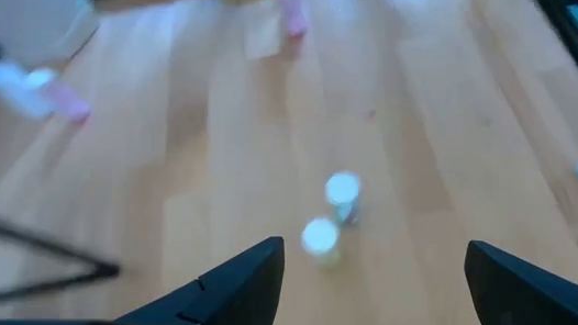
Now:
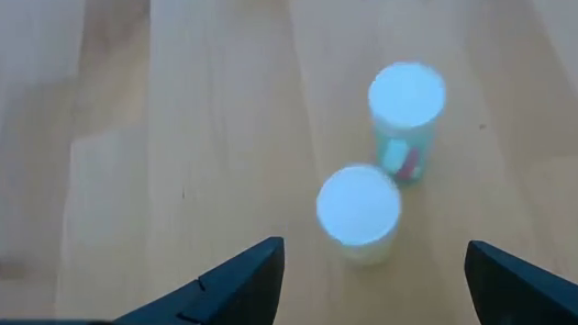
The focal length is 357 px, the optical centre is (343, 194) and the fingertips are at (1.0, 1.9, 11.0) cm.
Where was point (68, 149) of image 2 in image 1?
[161, 205]
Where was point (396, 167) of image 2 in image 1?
[344, 218]
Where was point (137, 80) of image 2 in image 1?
[202, 162]
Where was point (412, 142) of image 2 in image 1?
[352, 205]
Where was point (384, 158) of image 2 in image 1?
[338, 213]
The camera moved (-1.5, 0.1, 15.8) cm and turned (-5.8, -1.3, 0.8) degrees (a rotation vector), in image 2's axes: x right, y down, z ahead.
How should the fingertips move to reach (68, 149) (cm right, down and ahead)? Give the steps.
Same point in image 1: (161, 205)
Lens distortion: small
With the camera's turn undone = (161, 205) rotated by (5.8, 1.3, -0.8) degrees = (171, 171)
Disparity in x = 171 − 68 = 103 px
Pixels from centre = 171 − 343 = -172 px
Depth = (focal length × move right − pixels from centre × move ahead) ÷ disparity = (357 × (-1.5) − (-172) × 15.8) ÷ 103 = (-535.5 − (-2717.6)) ÷ 103 = 2182.1 ÷ 103 = 21.2 cm
Right of the camera ≈ -16.6 cm
Down from the camera ≈ -2.7 cm
From the fingertips = (right, down, depth) − fingertips = (-16.6, -2.7, 21.2) − (1.0, 1.9, 11.0) = (-17.6, -4.6, 10.2) cm
Would closing now pinch that exact spot? no
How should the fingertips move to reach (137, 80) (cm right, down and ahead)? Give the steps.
Same point in image 1: (202, 162)
Lens distortion: small
With the camera's turn undone = (202, 162) rotated by (5.8, 1.3, -0.8) degrees = (209, 127)
Disparity in x = 209 − 137 = 72 px
Pixels from centre = 209 − 343 = -134 px
Depth = (focal length × move right − pixels from centre × move ahead) ÷ disparity = (357 × (-1.5) − (-134) × 15.8) ÷ 72 = (-535.5 − (-2117.2)) ÷ 72 = 1581.7 ÷ 72 = 22.0 cm
Right of the camera ≈ -12.9 cm
Down from the camera ≈ -7.1 cm
From the fingertips = (right, down, depth) − fingertips = (-12.9, -7.1, 22.0) − (1.0, 1.9, 11.0) = (-13.9, -9.0, 11.0) cm
Would closing now pinch that exact spot? no
